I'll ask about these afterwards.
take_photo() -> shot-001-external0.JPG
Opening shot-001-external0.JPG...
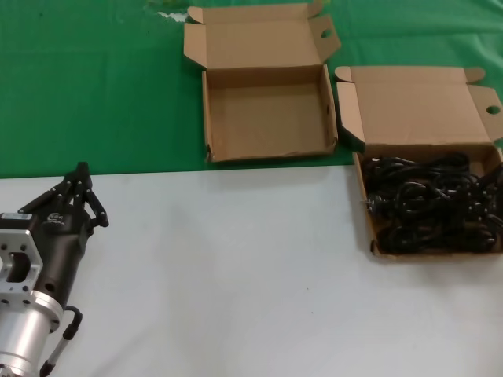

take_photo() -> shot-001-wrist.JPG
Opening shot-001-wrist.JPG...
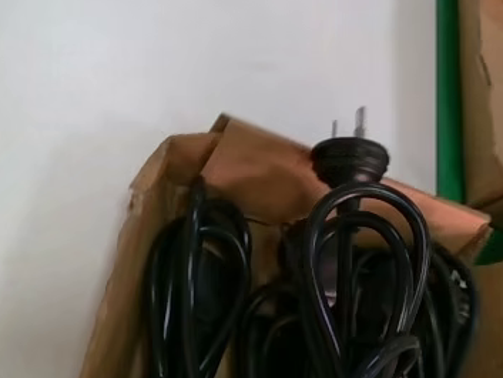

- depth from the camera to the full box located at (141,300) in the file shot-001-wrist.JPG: 256mm
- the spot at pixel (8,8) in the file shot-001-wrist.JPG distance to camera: 296mm
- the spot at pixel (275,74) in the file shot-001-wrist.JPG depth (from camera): 357mm
